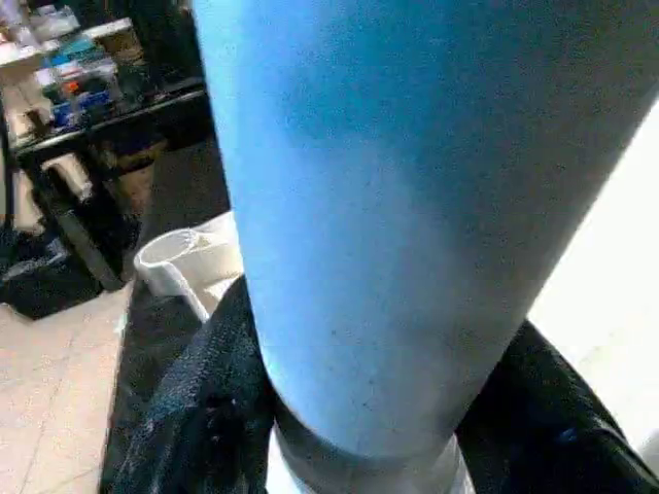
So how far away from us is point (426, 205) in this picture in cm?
4.4

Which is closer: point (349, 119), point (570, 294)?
point (349, 119)

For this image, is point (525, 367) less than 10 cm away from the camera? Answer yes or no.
Yes

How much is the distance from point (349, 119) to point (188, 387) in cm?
5.4

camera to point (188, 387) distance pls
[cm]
7.0

